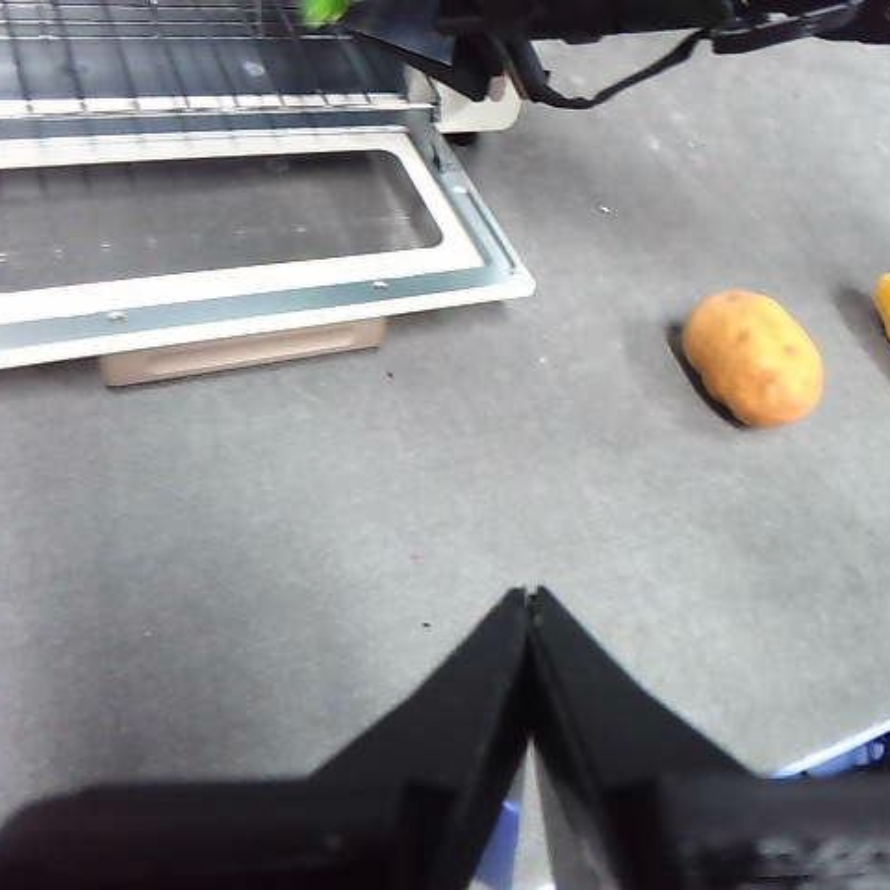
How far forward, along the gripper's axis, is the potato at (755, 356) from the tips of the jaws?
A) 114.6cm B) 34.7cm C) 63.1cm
B
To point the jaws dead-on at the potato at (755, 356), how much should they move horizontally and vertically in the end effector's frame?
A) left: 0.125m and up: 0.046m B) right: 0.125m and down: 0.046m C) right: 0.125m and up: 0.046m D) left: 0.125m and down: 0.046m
B
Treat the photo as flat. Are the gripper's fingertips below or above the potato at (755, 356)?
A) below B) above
A
